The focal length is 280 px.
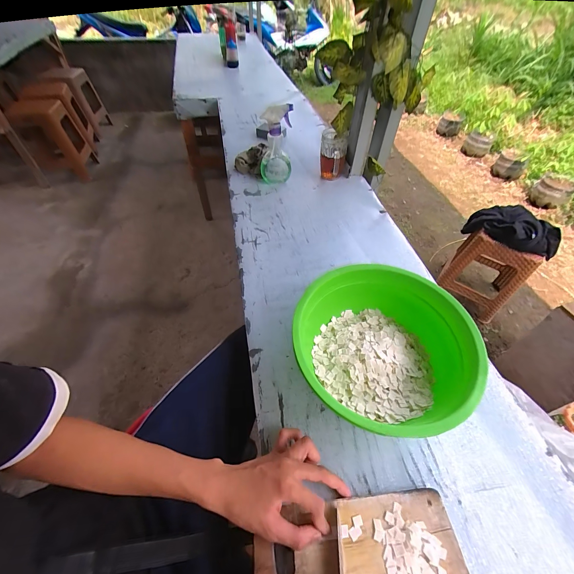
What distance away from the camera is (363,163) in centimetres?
86.2

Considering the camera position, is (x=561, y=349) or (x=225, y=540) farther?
(x=561, y=349)

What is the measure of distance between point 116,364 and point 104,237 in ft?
3.182

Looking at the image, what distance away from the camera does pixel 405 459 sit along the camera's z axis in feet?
1.279

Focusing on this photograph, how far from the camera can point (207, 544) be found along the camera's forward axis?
0.372 m

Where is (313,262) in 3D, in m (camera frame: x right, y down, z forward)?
(0.061, -0.055, 0.628)

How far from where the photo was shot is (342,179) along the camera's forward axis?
0.875m

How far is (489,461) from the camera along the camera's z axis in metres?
0.389

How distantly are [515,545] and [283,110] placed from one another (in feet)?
2.974

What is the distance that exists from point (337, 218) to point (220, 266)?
104.3 cm

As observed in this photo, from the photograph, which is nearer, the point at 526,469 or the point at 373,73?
the point at 526,469

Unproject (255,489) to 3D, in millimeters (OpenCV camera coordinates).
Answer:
(-37, 238, 326)

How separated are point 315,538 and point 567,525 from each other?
312 mm

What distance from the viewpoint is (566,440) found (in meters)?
0.557

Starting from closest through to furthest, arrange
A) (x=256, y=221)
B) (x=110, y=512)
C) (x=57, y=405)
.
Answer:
(x=57, y=405) < (x=110, y=512) < (x=256, y=221)

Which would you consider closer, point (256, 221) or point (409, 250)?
point (409, 250)

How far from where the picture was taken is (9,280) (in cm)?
173.4

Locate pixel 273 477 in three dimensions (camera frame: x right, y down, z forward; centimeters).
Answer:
(-1.6, 22.7, 33.2)

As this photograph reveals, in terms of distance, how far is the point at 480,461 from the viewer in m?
0.389

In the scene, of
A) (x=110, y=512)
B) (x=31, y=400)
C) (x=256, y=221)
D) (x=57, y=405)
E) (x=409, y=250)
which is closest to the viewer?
(x=31, y=400)

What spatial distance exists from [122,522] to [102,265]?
1594 millimetres

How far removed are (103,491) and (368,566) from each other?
0.321m

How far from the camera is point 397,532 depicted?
33.0 cm
